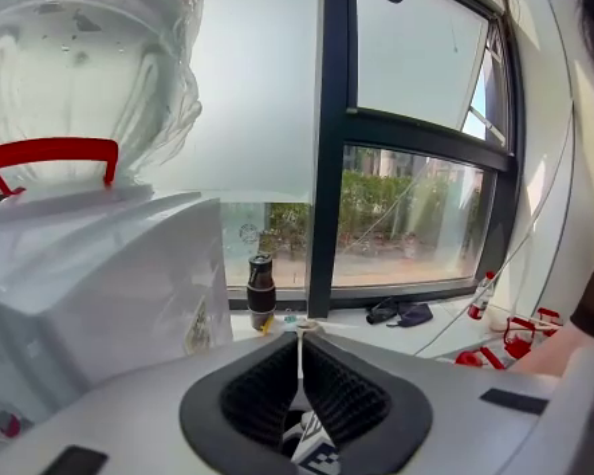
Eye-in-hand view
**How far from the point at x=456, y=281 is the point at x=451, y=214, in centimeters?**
I'd say 34.8 cm.

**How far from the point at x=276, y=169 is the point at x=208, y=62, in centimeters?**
I'd say 43.9 cm.

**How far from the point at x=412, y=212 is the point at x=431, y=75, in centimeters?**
I'd say 57.8 cm.

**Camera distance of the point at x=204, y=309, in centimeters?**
It's about 20.2 cm away.

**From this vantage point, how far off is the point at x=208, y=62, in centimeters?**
50.7 cm, roughly.

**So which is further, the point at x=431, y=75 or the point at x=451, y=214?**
the point at x=451, y=214

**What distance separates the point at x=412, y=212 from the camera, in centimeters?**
The point at x=412, y=212 sits about 77.7 cm away.

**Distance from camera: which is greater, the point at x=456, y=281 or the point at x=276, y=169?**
The point at x=456, y=281 is deeper.

